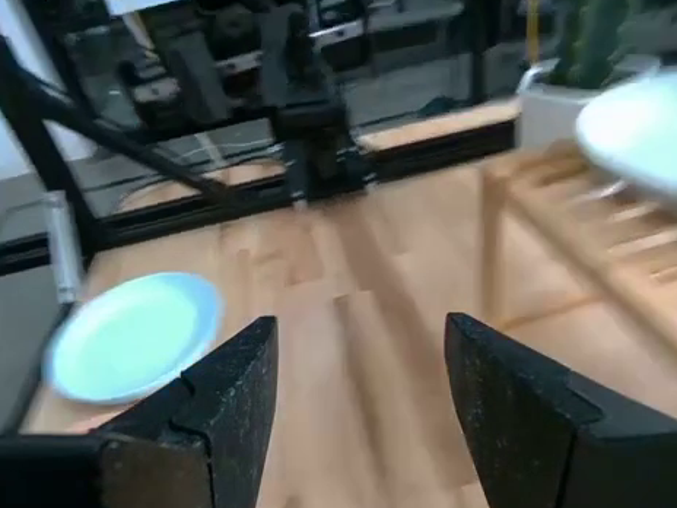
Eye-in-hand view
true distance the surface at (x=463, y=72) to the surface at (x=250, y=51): 285.7 cm
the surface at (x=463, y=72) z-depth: 292.8 cm
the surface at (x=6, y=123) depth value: 57.0 cm
